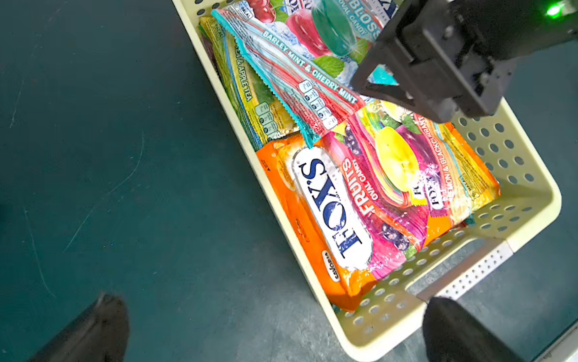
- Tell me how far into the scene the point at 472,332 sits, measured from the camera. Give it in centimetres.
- 8.6 centimetres
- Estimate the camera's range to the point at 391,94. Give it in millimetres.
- 214 millimetres
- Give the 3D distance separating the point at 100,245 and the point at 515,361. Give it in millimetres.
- 290 millimetres
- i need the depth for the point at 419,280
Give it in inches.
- 11.1 inches
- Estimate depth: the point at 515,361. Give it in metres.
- 0.077 metres
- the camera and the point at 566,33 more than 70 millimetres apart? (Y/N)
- Y
